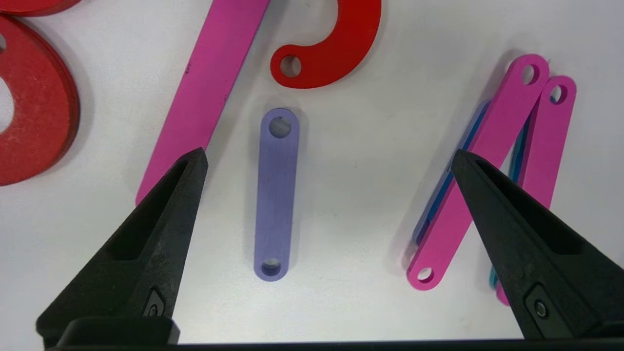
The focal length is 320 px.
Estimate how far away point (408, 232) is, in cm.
17.5
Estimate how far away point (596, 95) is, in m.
0.171
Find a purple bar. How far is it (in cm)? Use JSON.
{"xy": [275, 195], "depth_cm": 15.1}
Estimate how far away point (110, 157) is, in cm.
14.3
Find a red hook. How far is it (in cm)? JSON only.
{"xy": [336, 46], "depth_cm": 13.8}
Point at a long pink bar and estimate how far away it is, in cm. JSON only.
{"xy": [209, 87], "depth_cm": 13.0}
